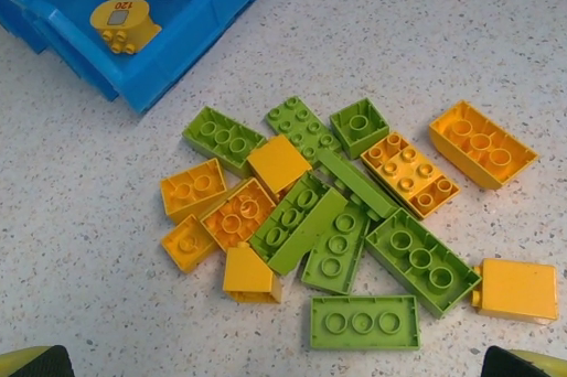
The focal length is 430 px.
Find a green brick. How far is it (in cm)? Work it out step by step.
Pixel: (348, 323)
Opposite edges: (311, 322), (418, 322)
Size in pixels = 418 - 311 = 107 px
Physical size ≈ 6.4 cm
Distance = focal length * physical size / size in pixels = 430 * 6.4 / 107 = 25.7 cm
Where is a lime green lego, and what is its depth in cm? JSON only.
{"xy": [288, 235], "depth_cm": 27.9}
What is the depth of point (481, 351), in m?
0.25
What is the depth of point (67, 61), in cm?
35.2
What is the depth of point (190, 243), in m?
0.31
